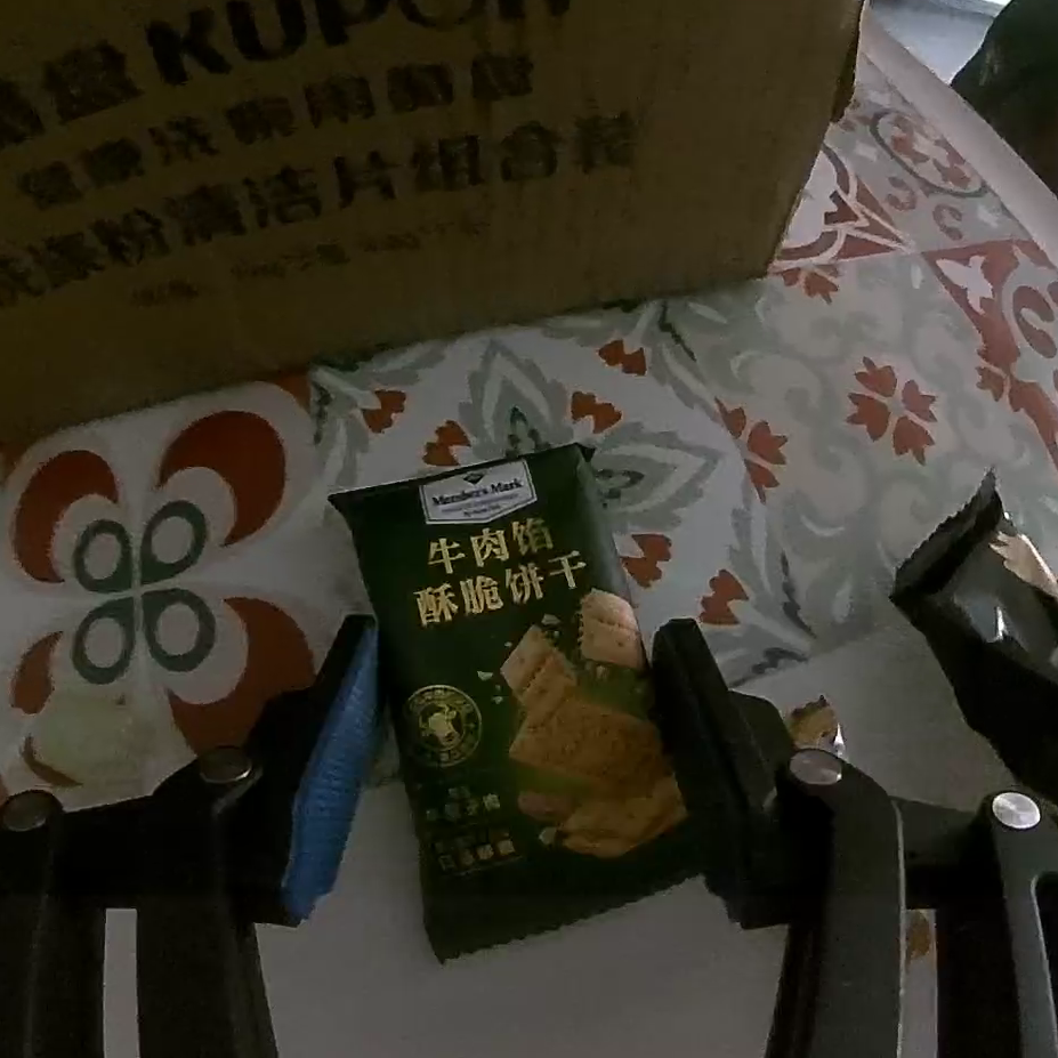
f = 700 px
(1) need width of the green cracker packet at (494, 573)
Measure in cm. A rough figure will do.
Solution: 4 cm
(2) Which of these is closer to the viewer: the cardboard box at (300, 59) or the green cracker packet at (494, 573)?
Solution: The cardboard box
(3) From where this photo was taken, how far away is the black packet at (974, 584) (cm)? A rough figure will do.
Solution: 11 cm
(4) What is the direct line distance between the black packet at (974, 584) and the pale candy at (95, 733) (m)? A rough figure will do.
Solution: 0.18 m
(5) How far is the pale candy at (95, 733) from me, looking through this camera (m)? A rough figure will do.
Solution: 0.12 m
